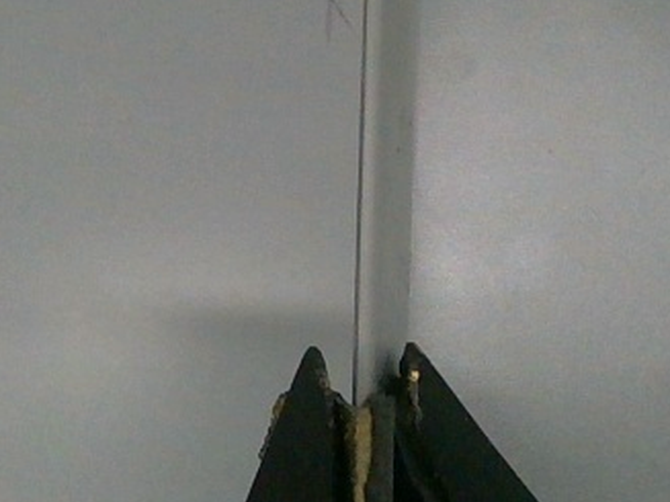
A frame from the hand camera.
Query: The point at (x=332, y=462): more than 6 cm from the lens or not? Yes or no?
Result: yes
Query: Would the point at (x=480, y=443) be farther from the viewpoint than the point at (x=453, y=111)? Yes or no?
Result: no
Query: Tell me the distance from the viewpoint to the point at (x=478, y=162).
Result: ~11.4 cm
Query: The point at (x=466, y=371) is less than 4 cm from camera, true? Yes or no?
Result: no
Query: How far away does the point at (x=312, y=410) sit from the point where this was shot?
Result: ~8.5 cm
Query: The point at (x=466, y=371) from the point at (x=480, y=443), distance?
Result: ~2.7 cm
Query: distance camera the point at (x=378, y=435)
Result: ~8.9 cm
